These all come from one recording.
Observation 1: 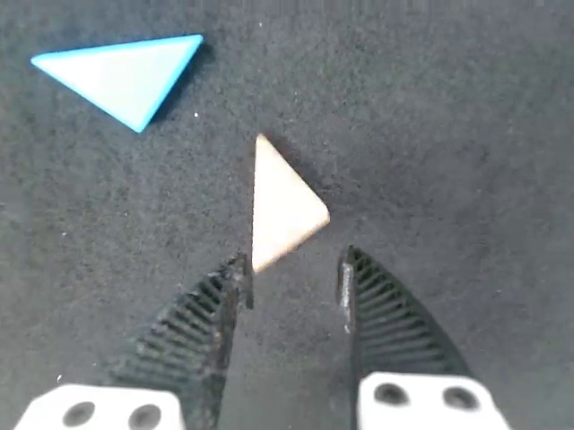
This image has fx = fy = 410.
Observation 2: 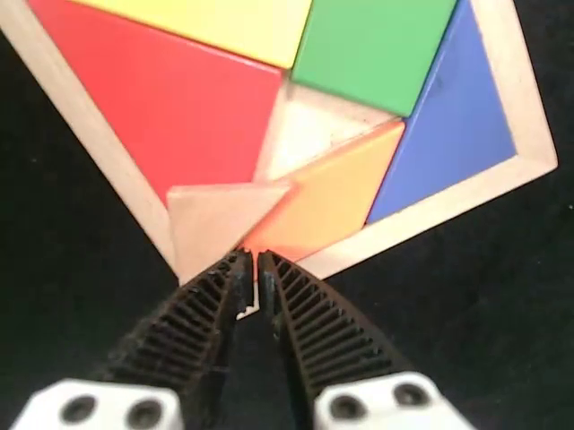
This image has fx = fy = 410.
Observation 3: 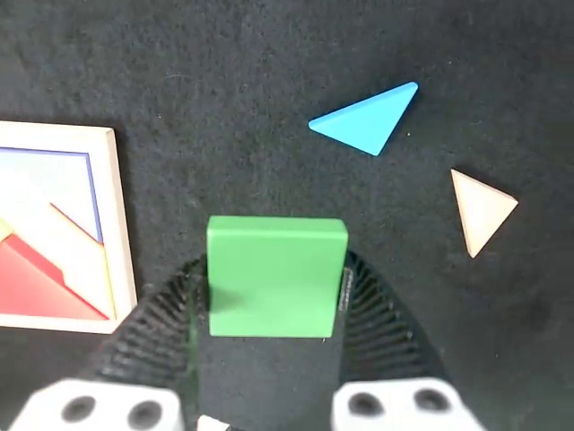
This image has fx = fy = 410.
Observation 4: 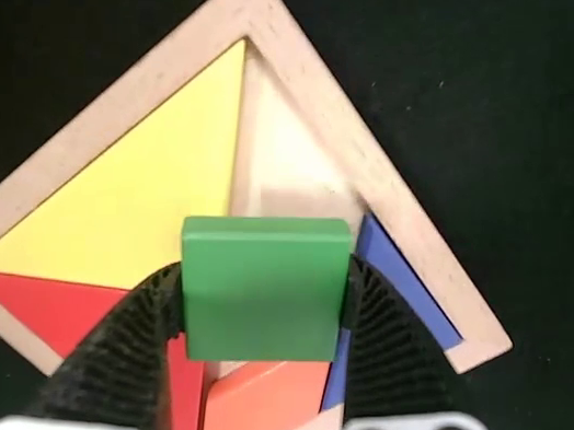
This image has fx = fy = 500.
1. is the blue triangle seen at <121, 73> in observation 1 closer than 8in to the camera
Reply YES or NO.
YES
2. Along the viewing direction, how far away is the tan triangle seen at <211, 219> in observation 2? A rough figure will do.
5in
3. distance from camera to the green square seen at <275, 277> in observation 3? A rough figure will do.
5in
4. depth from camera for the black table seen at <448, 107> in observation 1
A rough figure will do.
5in
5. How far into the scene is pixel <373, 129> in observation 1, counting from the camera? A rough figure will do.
5in
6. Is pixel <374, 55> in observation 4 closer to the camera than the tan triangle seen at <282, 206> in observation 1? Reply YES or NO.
YES
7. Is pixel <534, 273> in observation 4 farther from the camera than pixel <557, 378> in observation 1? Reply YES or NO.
NO
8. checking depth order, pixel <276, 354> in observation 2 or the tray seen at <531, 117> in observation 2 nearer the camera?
The tray seen at <531, 117> in observation 2
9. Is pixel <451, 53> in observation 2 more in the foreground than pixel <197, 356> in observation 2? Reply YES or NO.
NO
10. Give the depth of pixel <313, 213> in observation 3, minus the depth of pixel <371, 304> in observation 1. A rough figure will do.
4in
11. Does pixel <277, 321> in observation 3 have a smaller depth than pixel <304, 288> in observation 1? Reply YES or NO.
YES
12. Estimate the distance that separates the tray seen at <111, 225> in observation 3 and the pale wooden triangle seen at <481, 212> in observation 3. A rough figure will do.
7in
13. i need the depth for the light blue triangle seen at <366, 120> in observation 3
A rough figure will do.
7in
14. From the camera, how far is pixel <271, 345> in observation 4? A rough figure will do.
5in
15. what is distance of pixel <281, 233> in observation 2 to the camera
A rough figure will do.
5in
